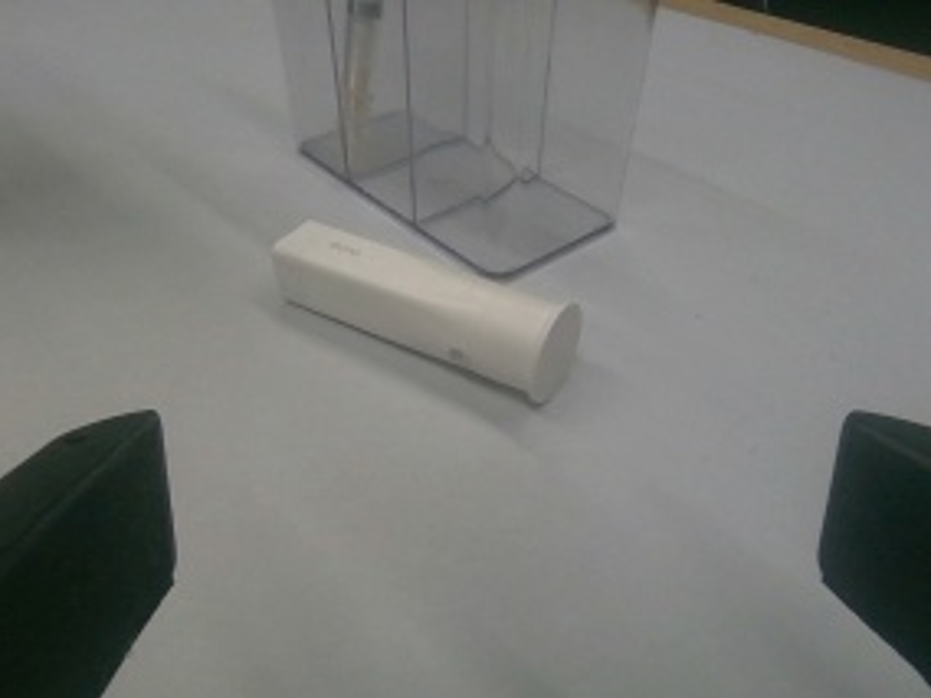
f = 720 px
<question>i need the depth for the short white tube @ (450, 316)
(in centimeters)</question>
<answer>18.0 centimeters</answer>
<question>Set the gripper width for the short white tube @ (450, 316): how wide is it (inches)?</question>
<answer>0.8 inches</answer>
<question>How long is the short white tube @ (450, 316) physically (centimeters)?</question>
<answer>8.9 centimeters</answer>
